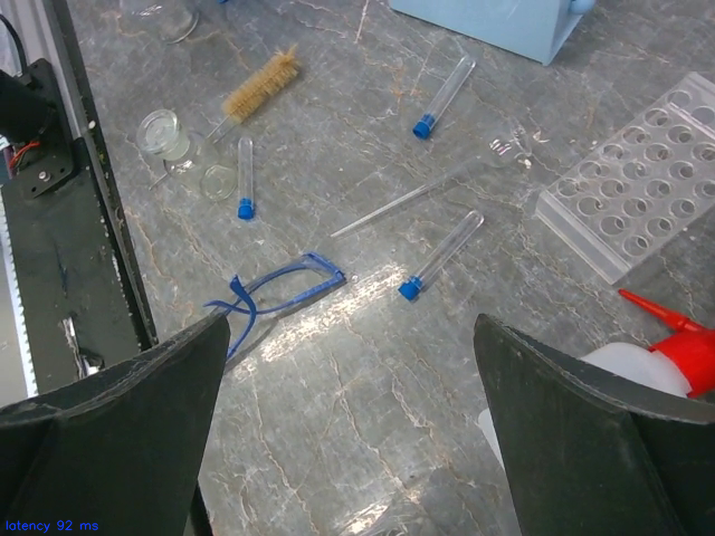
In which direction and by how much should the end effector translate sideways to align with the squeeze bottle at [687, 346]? right by 192 millimetres
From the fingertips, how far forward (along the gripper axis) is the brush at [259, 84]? 331 millimetres
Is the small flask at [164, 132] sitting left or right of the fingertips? left
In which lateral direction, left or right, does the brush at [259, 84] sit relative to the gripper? left
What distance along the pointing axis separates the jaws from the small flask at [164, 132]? 223 millimetres
